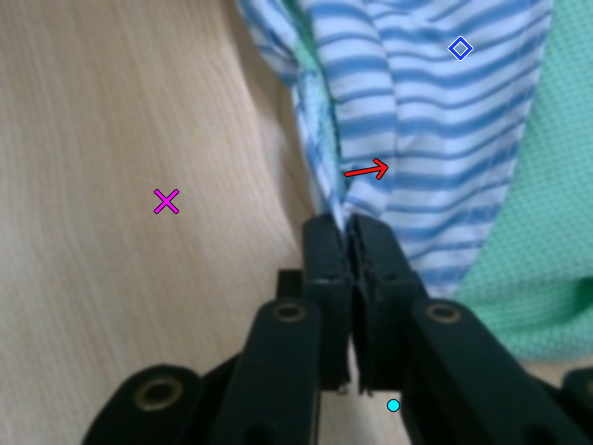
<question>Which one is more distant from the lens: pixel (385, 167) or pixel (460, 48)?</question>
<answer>Pixel (460, 48).</answer>
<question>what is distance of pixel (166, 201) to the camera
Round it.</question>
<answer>12 centimetres.</answer>
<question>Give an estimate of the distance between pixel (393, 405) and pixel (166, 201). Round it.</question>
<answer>9 centimetres.</answer>
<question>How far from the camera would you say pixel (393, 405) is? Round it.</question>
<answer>11 centimetres.</answer>
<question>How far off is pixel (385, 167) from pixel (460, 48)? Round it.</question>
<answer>7 centimetres.</answer>
